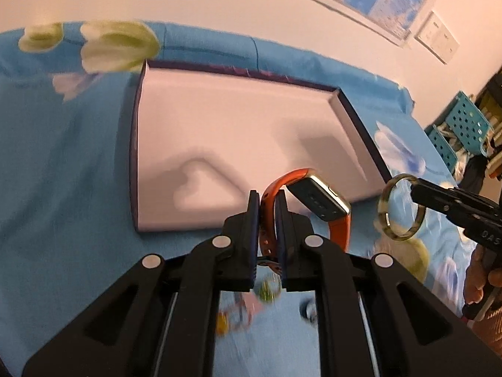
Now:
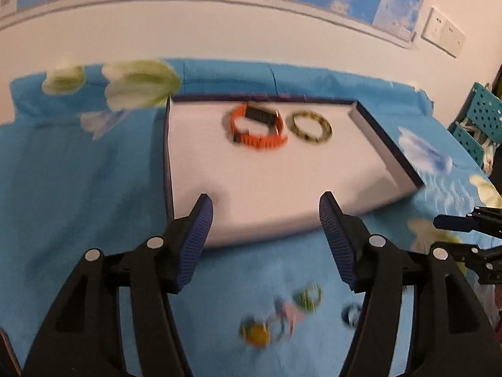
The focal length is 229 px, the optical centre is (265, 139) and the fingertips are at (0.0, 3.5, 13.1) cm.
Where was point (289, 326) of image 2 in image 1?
[248, 315]
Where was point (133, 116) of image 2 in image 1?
[106, 80]
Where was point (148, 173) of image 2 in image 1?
[115, 142]
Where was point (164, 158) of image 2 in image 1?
[132, 126]
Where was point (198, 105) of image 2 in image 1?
[174, 73]
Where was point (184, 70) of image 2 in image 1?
[164, 34]
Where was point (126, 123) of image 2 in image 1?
[99, 86]
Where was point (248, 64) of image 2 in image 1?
[233, 36]
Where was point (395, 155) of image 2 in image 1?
[369, 150]
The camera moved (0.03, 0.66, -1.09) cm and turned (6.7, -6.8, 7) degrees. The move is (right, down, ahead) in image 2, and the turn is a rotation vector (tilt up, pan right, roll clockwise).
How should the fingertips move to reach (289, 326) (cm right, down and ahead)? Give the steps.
Same point in image 1: (248, 315)
Lens distortion: too large to triangulate
Depth ~ 13.1 cm
Right of the camera ~ 1.9 cm
Down from the camera ~ 14.3 cm
Offset = (right, down, depth) - fingertips = (1.9, 14.3, 13.1) - (0.0, 3.5, 13.1) = (1.9, 10.8, 0.0) cm
Would closing now pinch that exact spot? no
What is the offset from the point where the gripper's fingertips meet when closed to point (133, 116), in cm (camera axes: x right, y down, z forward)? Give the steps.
Same point in image 1: (106, 80)
Lens distortion: too large to triangulate
Depth ~ 25.2 cm
Right of the camera ~ -16.6 cm
Down from the camera ~ -2.8 cm
Offset = (right, down, depth) - fingertips = (-16.6, -2.8, 25.2) - (0.0, 3.5, 13.1) = (-16.6, -6.3, 12.1) cm
Would closing now pinch that exact spot? no
